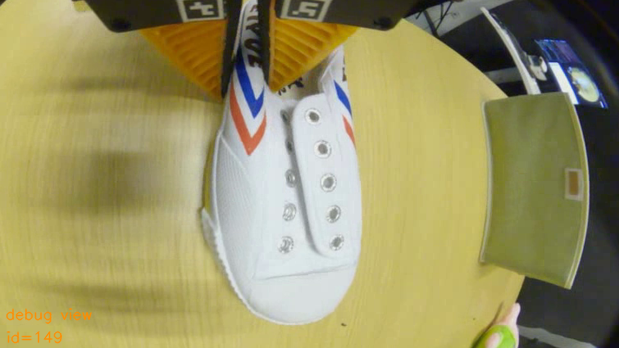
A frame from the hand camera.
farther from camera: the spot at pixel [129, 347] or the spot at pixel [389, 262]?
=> spot at pixel [389, 262]
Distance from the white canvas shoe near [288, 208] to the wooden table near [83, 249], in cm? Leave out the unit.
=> 13.8
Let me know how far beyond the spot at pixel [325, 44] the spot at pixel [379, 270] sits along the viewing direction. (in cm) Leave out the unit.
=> 12.3
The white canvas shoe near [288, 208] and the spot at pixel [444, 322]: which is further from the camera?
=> spot at pixel [444, 322]
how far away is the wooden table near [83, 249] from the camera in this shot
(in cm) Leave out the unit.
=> 11.7
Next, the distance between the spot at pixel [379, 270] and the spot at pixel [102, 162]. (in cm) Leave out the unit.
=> 24.6
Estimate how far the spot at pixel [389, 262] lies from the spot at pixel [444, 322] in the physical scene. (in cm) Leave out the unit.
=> 24.1
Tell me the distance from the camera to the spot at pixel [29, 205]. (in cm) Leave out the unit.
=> 9.8
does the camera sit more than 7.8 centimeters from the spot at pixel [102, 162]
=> yep
